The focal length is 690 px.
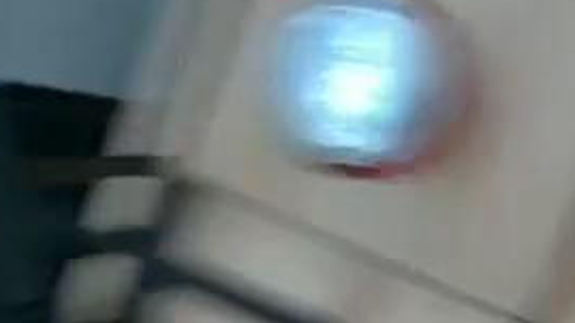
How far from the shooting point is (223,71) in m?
0.368

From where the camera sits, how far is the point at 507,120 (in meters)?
0.322

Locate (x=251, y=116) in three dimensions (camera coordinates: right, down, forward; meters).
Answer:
(-0.017, -0.022, 0.363)

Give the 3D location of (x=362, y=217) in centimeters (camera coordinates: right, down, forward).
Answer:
(3.8, 2.8, 34.3)

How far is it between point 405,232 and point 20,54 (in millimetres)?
1203

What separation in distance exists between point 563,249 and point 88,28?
1168 millimetres

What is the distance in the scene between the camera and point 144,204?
41.3cm

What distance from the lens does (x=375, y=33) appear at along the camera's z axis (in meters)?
0.220

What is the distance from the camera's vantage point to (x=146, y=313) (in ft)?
1.394

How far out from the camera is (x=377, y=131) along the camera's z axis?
0.218 m

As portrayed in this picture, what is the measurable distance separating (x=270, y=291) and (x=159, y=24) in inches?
37.88

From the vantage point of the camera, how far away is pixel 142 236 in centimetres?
41.9

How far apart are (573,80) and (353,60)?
0.475 ft

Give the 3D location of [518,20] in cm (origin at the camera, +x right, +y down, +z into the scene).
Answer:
(10.9, -6.7, 32.1)

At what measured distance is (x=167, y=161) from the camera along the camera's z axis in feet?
1.263

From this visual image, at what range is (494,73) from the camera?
32.4 cm

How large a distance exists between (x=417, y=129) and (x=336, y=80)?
3.0 cm

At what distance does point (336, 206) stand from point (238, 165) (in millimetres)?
55
